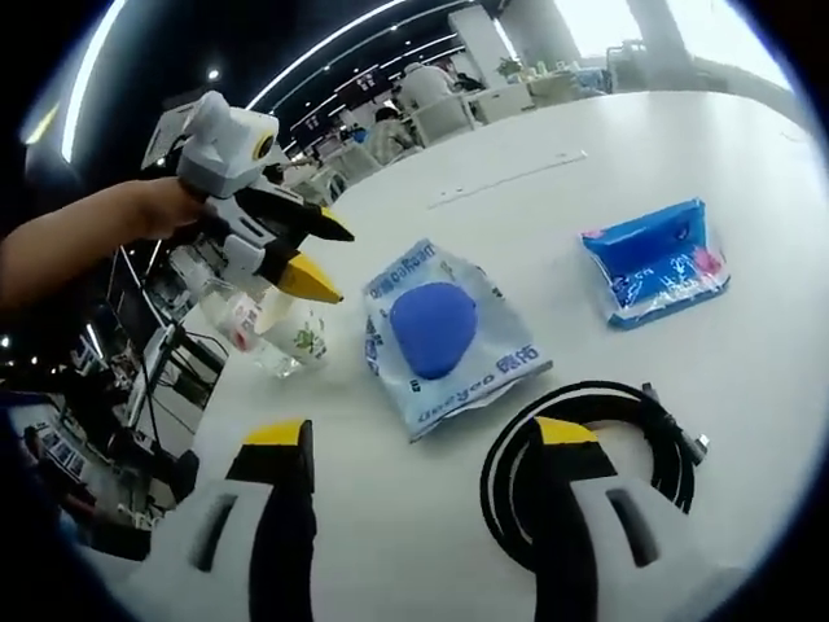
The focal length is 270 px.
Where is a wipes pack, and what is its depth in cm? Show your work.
Location: (447, 344)
Edge pixels: (372, 369), (501, 295)
Span in the image = sqrt((501 - 372)^2 + (369 - 295)^2) = 149 px
Physical span: about 12.8 cm
Distance from the camera = focal length * physical span / span in the image = 270 * 12.8 / 149 = 23.2 cm
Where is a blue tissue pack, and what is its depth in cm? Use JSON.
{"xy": [645, 292], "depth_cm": 14.9}
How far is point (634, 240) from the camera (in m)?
0.153
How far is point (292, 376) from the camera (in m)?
0.310
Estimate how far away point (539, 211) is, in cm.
29.3
